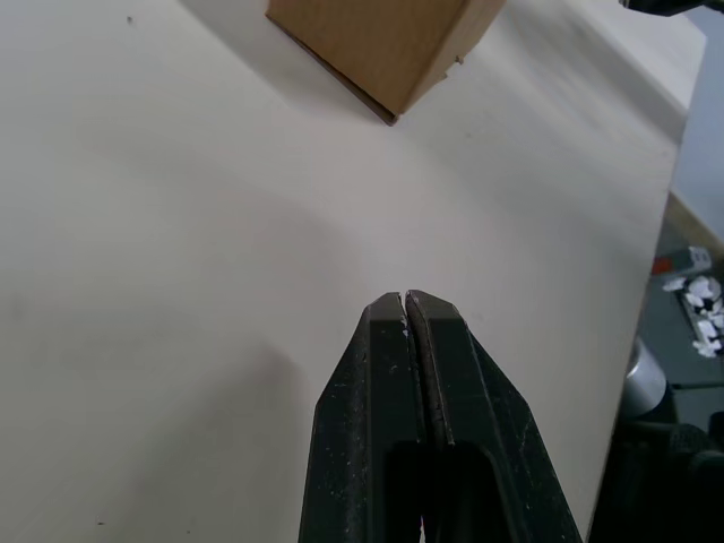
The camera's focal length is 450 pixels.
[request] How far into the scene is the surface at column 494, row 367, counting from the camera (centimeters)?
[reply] It's about 7.0 cm away.
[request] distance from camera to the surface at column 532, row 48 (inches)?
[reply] The depth is 10.3 in.
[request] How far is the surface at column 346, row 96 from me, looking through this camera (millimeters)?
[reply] I'd estimate 169 mm.
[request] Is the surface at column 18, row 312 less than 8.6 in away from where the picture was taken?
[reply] Yep
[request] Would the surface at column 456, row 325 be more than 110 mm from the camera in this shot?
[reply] Nope
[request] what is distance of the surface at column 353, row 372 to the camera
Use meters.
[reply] The depth is 0.069 m.
